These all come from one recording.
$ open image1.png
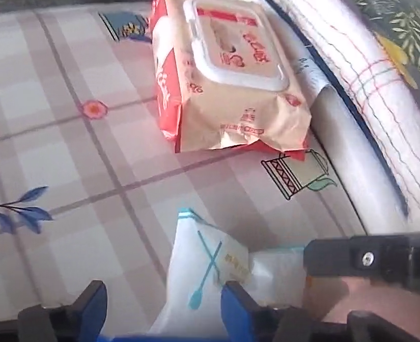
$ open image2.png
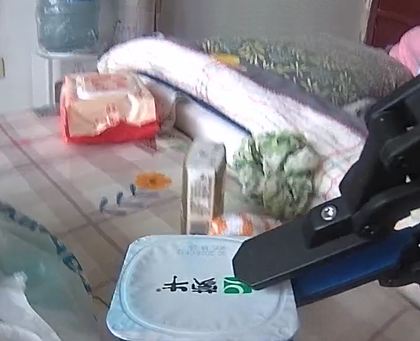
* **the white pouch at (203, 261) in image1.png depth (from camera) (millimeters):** 210
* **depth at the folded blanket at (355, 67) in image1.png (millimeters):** 327
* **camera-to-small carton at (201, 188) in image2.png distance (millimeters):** 291
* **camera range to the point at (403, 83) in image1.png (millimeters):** 315
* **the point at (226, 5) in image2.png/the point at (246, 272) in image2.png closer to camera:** point at (246, 272) in image2.png
